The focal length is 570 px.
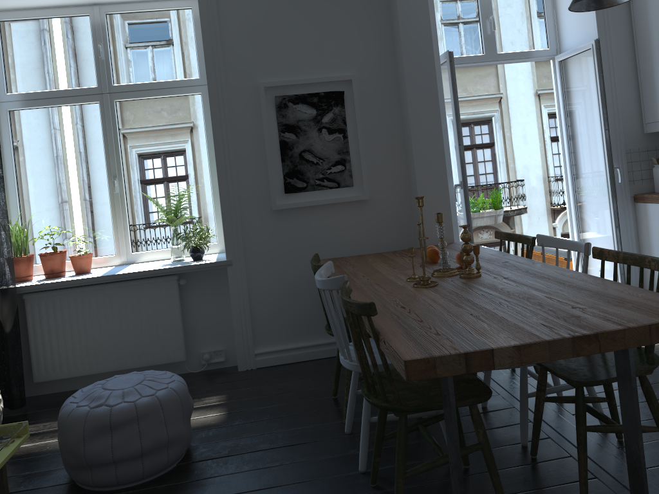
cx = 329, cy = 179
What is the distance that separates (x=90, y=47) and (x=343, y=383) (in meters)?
3.04

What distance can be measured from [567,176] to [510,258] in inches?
79.4

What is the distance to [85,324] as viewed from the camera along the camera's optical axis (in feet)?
12.5

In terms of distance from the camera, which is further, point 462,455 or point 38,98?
point 38,98

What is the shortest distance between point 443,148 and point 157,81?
221 centimetres

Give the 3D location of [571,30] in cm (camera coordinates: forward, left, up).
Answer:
(458, -196, 120)

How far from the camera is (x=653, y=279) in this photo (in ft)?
7.18

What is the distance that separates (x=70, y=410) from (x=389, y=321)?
5.12 ft

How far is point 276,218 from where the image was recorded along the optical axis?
3957 millimetres

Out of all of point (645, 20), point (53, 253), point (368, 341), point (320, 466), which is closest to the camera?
point (368, 341)

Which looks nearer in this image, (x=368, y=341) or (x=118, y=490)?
(x=368, y=341)

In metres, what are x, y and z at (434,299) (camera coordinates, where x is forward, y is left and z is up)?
(2.31, -0.43, -0.49)

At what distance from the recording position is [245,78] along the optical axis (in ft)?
12.9

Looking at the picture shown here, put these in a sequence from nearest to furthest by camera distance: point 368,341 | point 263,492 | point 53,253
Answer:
point 368,341, point 263,492, point 53,253

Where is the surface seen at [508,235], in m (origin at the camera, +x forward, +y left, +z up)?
(3.34, -1.06, -0.33)

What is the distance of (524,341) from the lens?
166cm

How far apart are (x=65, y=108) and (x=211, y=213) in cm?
133

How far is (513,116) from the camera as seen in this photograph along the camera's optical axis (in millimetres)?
12888

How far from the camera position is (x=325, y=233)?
400cm

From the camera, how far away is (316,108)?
4003 mm

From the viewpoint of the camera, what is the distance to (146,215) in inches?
170

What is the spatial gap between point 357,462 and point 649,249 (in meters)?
2.93

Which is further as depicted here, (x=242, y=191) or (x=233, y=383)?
(x=242, y=191)
